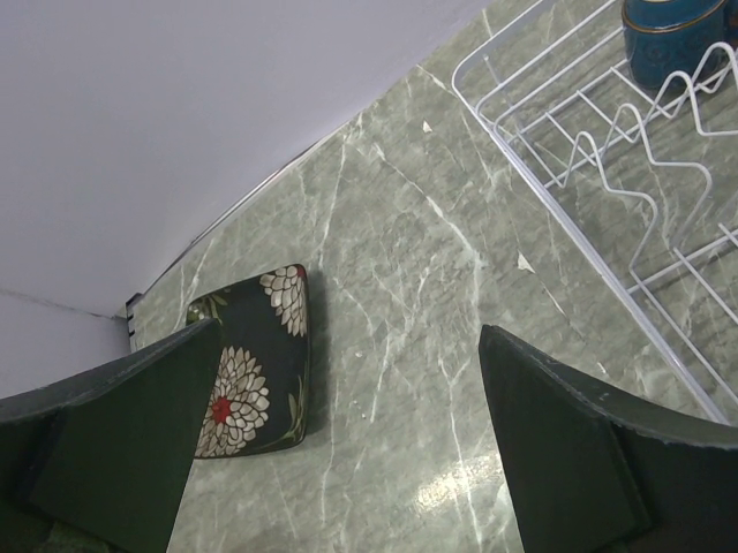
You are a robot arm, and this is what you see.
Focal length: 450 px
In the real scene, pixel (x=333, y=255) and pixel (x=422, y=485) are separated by 25.3 cm, point to point.
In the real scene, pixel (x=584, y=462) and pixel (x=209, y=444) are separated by 48.6 cm, point to point.
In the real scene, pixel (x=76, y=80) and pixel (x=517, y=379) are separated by 50.0 cm, point to point.
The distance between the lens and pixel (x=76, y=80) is 43.1 cm.
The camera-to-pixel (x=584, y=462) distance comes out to 7.8 cm.
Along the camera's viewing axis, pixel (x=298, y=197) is 56.6 cm out.
